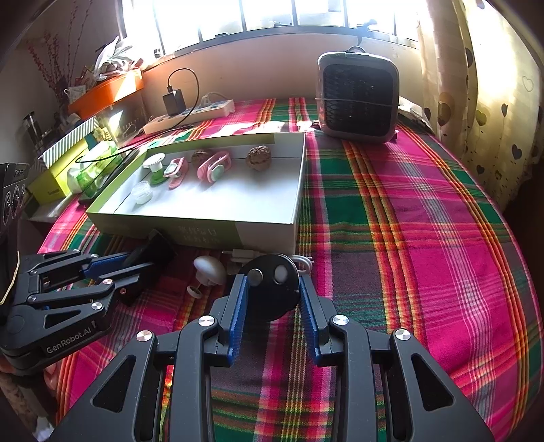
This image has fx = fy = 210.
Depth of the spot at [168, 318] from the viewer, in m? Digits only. 0.128
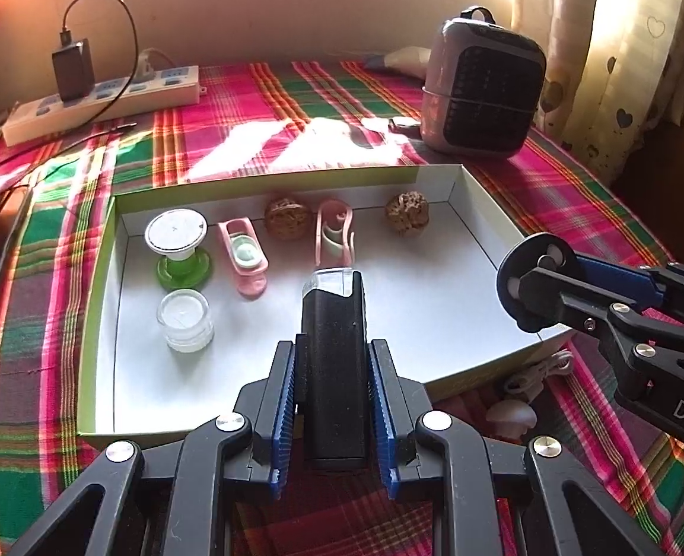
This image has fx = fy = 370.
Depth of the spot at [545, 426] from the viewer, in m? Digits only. 0.165
